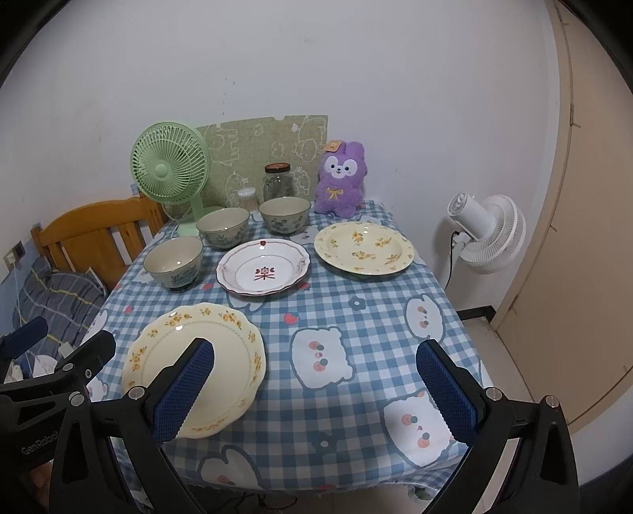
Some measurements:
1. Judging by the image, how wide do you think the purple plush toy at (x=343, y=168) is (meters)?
0.120 meters.
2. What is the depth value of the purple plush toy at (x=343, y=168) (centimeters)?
61.8 centimeters.
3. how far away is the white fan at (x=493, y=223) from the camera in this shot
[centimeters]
61.7 centimeters.
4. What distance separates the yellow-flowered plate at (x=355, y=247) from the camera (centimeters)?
53.3 centimeters.
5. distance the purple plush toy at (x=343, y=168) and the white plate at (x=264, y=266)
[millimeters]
352 millimeters.
